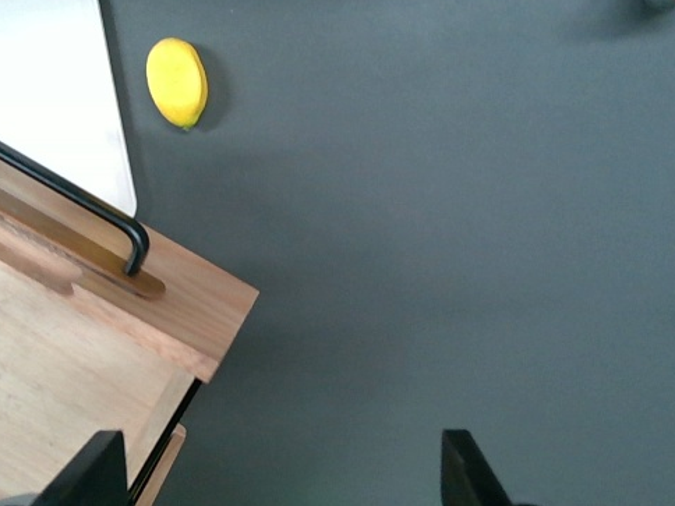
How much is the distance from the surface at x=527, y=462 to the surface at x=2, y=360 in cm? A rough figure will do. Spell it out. fifty-nine centimetres
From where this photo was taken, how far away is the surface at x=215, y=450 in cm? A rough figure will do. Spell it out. sixty-seven centimetres
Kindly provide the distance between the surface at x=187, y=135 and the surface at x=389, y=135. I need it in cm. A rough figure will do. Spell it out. twenty-one centimetres
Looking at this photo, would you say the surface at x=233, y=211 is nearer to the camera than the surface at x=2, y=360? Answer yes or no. no
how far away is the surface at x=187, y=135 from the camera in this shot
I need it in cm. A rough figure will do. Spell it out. fifty-six centimetres
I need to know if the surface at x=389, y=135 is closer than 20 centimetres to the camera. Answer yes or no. no
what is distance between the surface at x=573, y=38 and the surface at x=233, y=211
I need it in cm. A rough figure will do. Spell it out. thirty-nine centimetres
